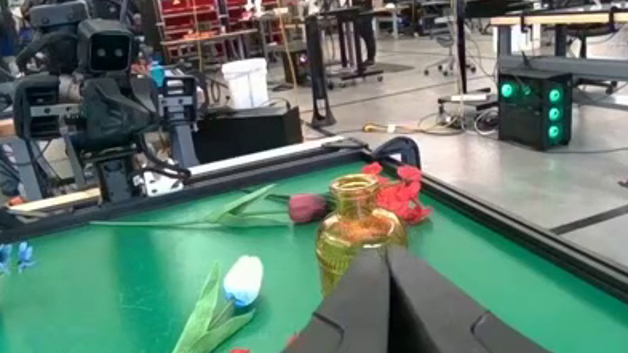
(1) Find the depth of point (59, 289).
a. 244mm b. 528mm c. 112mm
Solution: b. 528mm
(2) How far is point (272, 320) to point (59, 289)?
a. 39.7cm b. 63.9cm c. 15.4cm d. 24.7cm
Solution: d. 24.7cm
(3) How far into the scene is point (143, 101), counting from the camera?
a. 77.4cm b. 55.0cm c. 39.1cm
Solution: b. 55.0cm
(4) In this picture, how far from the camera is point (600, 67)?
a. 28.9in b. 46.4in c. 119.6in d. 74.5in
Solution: c. 119.6in
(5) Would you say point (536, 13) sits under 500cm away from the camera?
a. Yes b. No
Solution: a. Yes
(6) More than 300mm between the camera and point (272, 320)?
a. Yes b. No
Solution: a. Yes
